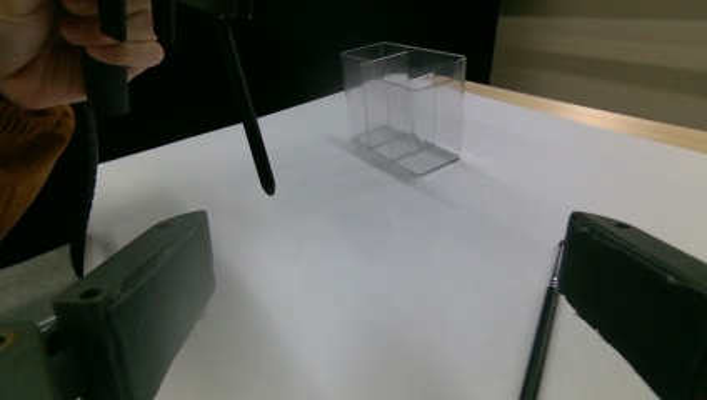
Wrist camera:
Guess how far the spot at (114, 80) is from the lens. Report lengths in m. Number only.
0.227
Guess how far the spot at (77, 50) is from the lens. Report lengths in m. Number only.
0.224
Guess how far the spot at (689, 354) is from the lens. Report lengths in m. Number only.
0.060
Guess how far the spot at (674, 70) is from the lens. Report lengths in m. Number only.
1.146
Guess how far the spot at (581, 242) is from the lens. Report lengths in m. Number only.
0.082
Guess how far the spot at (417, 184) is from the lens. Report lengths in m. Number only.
0.339
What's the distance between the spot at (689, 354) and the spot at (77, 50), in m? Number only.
0.305
